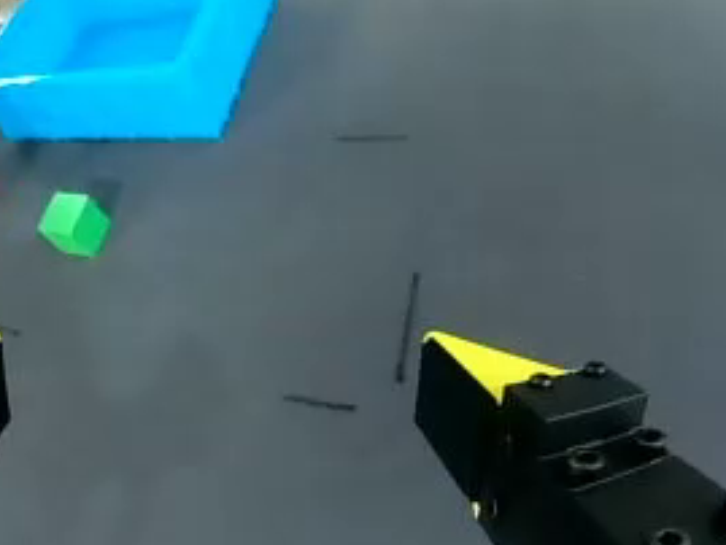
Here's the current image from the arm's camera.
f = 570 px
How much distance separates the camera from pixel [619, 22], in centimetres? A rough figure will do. 35
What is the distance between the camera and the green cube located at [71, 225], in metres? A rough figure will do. 0.32
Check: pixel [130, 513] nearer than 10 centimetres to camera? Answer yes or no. No.
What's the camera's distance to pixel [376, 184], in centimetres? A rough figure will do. 33
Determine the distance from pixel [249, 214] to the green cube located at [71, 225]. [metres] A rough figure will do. 0.11
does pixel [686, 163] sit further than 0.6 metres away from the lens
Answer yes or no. No.
